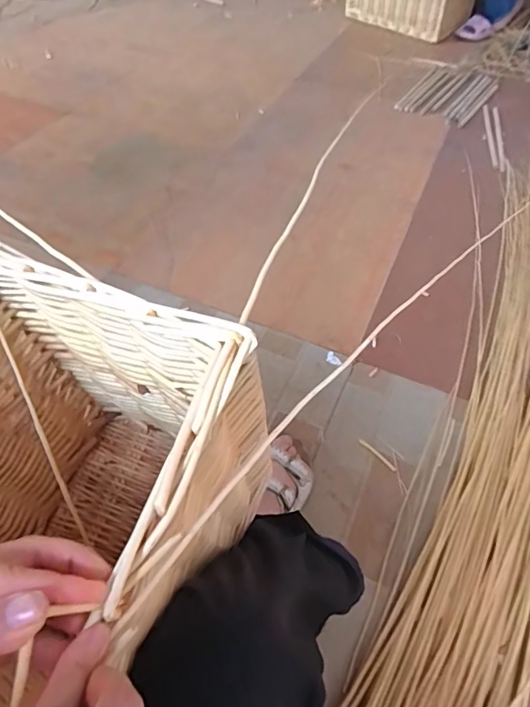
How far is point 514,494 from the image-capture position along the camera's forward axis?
29.03 inches

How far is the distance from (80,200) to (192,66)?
71.4 cm

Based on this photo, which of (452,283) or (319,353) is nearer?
(319,353)

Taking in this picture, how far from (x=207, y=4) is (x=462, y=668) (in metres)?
2.440

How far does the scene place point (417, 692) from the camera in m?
0.584

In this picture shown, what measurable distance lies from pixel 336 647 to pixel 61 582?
1.810ft

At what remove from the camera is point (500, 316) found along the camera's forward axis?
0.980m

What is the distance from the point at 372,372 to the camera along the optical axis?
91.2 cm

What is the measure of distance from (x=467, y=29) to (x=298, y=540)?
2.110 m

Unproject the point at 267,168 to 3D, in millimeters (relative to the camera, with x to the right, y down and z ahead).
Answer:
(7, -504, 1294)

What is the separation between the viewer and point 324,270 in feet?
3.707

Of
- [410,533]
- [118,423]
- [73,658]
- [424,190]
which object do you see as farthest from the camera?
[424,190]

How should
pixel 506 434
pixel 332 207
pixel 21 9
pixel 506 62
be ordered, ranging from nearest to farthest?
1. pixel 506 434
2. pixel 332 207
3. pixel 506 62
4. pixel 21 9

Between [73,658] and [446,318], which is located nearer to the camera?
[73,658]

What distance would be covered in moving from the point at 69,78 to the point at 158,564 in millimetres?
1752

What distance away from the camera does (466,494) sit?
2.474 ft

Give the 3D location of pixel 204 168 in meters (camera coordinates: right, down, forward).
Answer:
(-0.166, -0.512, 1.315)

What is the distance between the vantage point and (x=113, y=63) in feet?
5.357

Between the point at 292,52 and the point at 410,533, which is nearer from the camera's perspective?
the point at 410,533

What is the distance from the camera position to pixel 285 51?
5.962 ft

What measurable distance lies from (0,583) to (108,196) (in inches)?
48.83

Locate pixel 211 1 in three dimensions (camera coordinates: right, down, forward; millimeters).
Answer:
(-231, -1519, 2062)

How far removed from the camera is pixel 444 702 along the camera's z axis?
0.575m
